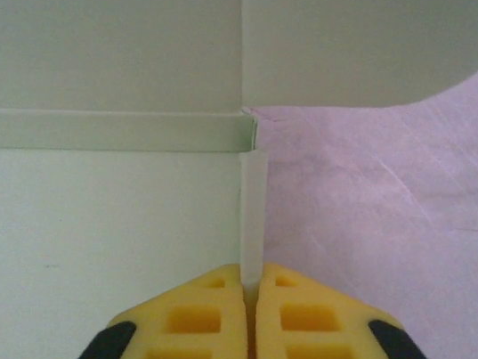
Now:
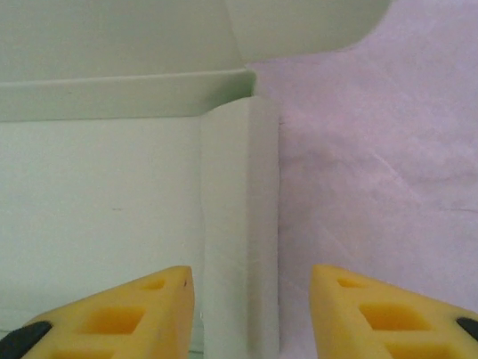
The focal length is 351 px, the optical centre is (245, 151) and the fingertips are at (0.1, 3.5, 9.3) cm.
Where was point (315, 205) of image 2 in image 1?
[310, 217]
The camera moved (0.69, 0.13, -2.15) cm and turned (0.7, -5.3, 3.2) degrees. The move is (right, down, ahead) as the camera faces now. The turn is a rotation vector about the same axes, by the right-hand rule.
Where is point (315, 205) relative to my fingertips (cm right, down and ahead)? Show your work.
Same point in image 1: (310, 217)
Lens distortion: small
Without the rotation = (310, 217) rotated by (-0.7, 5.3, -3.2) degrees = (348, 218)
Shift in x = 348 - 315 = 33 px
Pixels from centre = 348 - 245 = 103 px
Depth = (focal length · move right - pixels from centre · move ahead) / shift = (351 · 0.69 - 103 · (-2.15)) / 33 = (242.19 - (-221.45)) / 33 = 463.64 / 33 = 14.0 cm
Right of the camera = (x - centre x) · depth / focal length = (315 - 245) · 14.0 / 351 = 2.8 cm
Down from the camera = (y - centre y) · depth / focal length = (205 - 151) · 14.0 / 351 = 2.2 cm
Offset = (right, down, depth) - fingertips = (2.8, 2.2, 14.0) - (0.1, 3.5, 9.3) = (2.7, -1.3, 4.7) cm
Would the fingertips close on that exact spot? no
